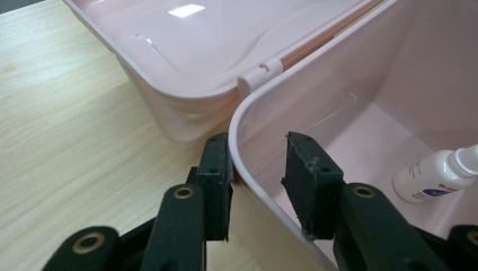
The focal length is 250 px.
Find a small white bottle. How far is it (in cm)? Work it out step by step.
Position in the image: (434, 172)
Edges: (431, 154), (444, 193)
Size in the image = √((444 - 431)² + (193 - 154)²) = 41 px
Real size ≈ 3.0 cm
Distance = focal length × real size / size in the image = 250 × 3.0 / 41 = 18.3 cm
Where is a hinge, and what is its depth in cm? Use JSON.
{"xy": [260, 71], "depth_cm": 8.4}
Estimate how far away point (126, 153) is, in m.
0.21
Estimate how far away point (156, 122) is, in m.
0.23
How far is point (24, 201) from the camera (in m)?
0.18
